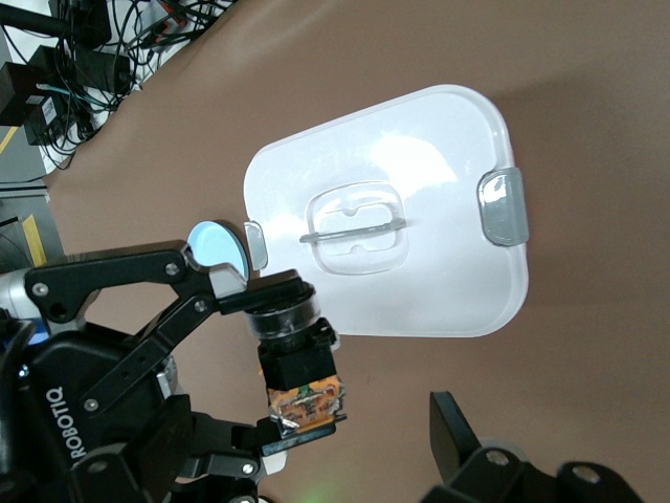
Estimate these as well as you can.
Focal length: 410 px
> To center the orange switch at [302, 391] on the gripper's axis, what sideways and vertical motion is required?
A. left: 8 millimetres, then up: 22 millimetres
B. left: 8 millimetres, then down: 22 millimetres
B
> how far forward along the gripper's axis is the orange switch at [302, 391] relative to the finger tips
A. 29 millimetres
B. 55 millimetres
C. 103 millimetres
B
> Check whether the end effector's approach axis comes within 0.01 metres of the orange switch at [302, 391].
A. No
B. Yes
A
